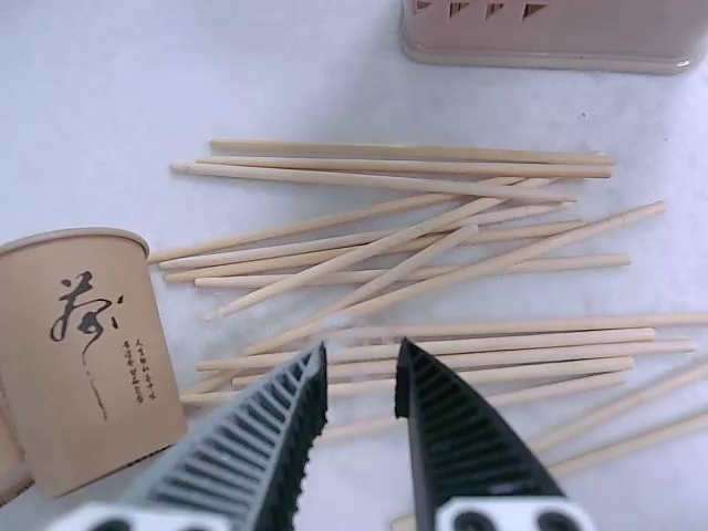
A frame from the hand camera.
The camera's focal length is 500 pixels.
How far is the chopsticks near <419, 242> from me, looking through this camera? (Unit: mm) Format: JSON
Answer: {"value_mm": 232}
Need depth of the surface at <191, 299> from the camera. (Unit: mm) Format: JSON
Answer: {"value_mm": 243}
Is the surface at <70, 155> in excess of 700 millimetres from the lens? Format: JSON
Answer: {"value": false}
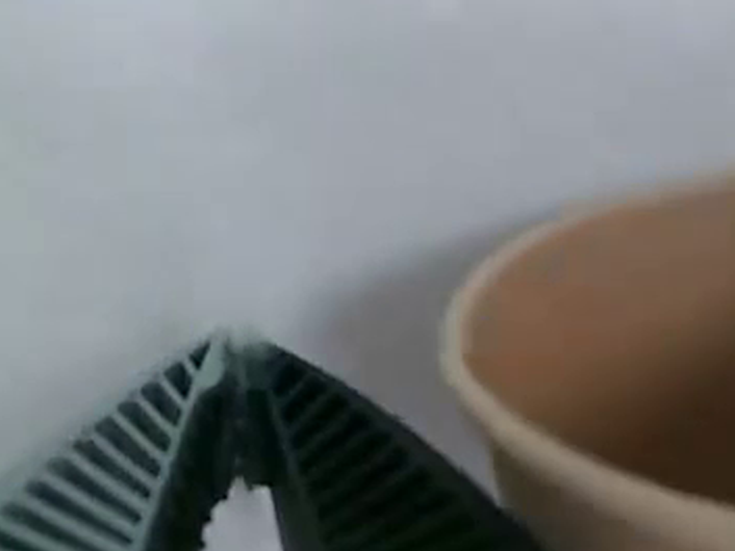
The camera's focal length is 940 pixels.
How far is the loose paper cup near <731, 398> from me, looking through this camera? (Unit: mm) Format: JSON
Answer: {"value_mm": 138}
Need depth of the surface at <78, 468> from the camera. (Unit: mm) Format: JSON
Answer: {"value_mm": 101}
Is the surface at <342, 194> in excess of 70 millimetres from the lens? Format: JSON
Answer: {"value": true}
